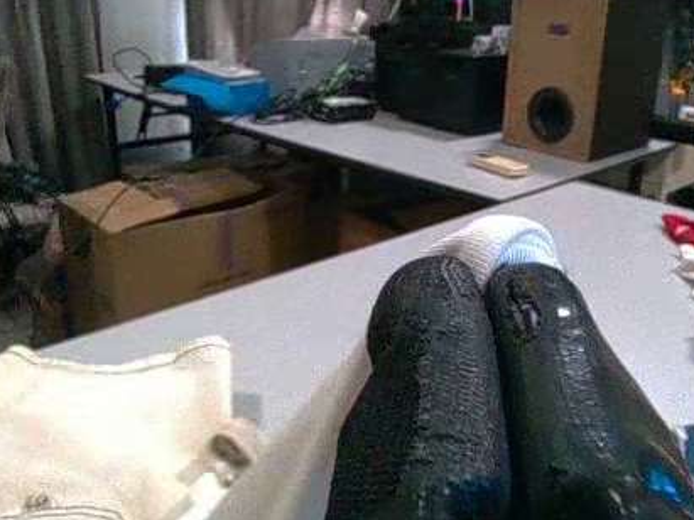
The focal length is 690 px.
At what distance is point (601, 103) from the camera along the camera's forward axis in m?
1.203

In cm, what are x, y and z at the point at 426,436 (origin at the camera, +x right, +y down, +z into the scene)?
(0.7, 1.6, 6.2)

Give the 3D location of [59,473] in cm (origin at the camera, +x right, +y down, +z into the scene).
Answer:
(-17.0, 12.7, 43.4)

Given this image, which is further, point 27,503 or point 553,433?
point 27,503

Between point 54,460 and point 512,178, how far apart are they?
853 mm

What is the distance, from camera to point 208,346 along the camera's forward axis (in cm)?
55.5

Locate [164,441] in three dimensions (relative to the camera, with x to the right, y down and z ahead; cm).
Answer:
(-12.0, 12.1, 47.6)

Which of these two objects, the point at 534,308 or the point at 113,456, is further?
the point at 113,456

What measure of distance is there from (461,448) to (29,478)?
0.428 m

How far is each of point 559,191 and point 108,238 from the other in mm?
793

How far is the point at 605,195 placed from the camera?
1.055 meters

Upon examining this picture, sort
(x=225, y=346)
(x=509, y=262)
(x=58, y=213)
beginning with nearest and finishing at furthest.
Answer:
(x=509, y=262)
(x=225, y=346)
(x=58, y=213)

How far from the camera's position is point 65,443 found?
469 mm

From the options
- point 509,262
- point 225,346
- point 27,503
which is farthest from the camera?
point 225,346

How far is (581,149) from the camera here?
1.232 meters

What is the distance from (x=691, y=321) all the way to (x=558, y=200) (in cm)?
37.3

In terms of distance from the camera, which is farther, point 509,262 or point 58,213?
point 58,213

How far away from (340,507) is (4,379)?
0.545 m

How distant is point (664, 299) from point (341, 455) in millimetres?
756

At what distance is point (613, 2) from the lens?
44.81 inches

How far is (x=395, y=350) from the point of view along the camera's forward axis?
74mm

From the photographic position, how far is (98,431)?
0.485 m

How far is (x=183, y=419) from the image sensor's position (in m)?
0.498
